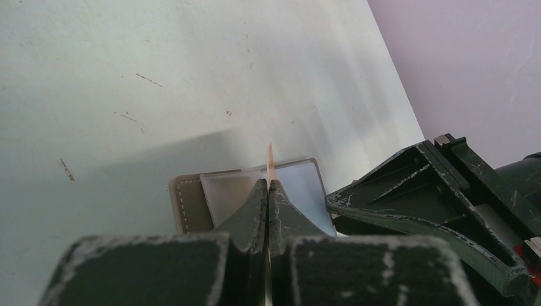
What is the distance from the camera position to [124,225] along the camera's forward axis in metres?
0.127

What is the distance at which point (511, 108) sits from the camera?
554mm

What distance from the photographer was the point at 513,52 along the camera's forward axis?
0.528 m

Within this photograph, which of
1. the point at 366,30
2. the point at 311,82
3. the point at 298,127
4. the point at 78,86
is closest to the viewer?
the point at 78,86

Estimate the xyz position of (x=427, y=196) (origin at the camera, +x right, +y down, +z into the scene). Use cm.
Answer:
(10.2, 2.7, 17.8)

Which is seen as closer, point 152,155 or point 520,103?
point 152,155

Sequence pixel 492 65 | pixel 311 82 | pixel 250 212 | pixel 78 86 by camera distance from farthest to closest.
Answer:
pixel 492 65 → pixel 311 82 → pixel 78 86 → pixel 250 212

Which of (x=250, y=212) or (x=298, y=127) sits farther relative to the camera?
(x=298, y=127)

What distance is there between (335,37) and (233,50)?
0.226m

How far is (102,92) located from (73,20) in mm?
40

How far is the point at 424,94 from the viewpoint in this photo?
25.01 inches

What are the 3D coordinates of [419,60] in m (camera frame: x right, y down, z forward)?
(0.337, -0.213, 0.622)

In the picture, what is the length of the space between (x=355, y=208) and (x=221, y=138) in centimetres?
10.8

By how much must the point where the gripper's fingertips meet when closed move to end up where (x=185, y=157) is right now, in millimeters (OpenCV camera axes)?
(-49, -16, 12)

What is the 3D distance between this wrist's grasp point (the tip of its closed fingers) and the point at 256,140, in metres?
0.067

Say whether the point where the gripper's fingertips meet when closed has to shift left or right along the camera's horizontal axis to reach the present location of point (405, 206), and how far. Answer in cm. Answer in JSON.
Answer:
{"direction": "right", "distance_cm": 9.0}

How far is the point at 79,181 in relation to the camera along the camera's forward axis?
0.120 meters

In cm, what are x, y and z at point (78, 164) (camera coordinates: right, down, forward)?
(-8.6, 0.5, 12.1)

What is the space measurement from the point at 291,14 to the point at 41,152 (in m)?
0.282

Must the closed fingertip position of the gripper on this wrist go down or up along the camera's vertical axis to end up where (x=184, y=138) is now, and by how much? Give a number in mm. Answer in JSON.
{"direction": "up", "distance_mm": 27}

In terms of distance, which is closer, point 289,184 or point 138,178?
point 138,178

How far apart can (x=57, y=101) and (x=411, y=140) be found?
528 mm

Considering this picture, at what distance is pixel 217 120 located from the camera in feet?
0.614

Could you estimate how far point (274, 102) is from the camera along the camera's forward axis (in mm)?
239

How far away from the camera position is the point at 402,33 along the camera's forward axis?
24.61 inches

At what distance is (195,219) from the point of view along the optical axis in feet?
0.507
